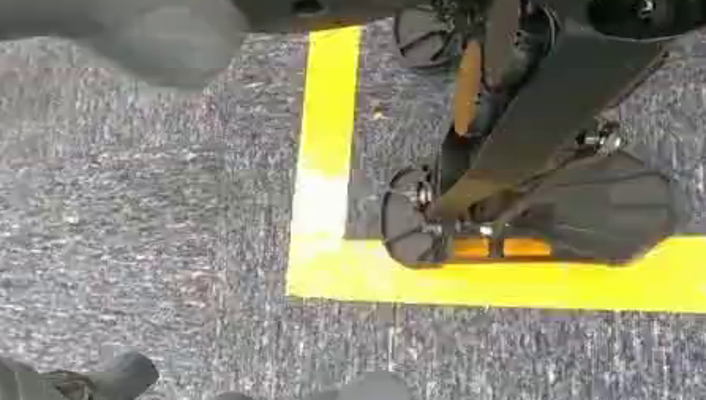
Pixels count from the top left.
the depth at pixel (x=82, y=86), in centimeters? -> 96.9
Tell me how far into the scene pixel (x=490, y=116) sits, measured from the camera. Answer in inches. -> 16.3
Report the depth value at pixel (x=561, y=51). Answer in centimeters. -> 32.9
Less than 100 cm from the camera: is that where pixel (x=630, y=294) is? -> Yes.
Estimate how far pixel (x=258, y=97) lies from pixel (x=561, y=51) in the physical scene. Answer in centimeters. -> 55.0
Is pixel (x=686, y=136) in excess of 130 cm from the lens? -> No.
